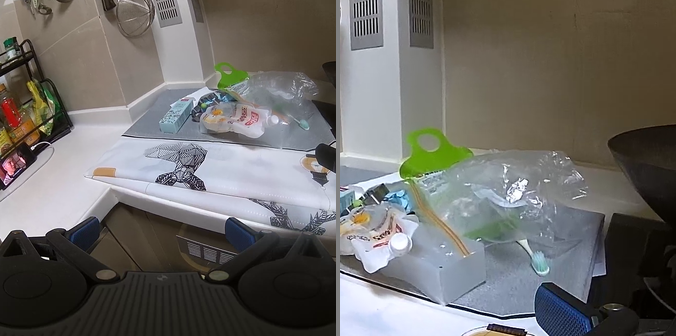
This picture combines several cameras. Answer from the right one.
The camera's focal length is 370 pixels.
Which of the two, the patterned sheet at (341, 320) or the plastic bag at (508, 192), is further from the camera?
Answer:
The plastic bag
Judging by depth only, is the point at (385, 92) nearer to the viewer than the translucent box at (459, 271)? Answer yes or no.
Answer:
No
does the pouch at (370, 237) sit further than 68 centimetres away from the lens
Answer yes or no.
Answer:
No
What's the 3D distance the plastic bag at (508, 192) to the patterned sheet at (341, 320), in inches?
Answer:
8.1 inches
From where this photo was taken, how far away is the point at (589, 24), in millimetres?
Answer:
600 millimetres
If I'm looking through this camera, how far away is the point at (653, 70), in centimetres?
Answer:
58.2 centimetres
